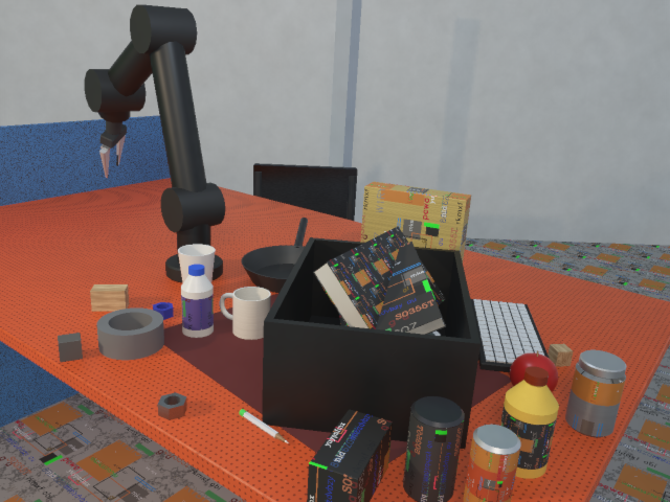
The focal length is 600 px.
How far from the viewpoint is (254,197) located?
2.202 m

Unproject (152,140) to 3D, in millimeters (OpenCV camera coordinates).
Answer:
(-701, -424, 2315)

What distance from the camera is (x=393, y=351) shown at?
83.6 cm

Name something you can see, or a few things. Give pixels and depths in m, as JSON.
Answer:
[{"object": "jar", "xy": [596, 393], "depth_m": 0.888}, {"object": "can", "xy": [432, 449], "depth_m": 0.729}, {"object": "box", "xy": [351, 460], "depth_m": 0.719}, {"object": "nut", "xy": [172, 406], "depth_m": 0.898}]

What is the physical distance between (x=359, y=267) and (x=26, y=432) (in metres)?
1.663

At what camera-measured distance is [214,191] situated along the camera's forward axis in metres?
1.393

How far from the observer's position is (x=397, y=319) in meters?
0.933

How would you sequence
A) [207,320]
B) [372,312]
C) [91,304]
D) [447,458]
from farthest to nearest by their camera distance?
[91,304] → [207,320] → [372,312] → [447,458]

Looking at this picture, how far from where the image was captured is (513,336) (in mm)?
1190

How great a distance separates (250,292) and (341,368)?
39.3 centimetres

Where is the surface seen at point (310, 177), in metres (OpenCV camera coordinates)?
(-0.100, -0.300, 2.447)

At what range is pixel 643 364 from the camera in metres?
1.144

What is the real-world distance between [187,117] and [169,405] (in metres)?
0.702

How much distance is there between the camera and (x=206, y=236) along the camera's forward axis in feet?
4.624

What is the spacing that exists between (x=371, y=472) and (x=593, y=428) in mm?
381

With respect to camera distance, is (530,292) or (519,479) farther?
(530,292)

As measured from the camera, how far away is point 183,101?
134.6cm

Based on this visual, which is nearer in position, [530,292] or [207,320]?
[207,320]
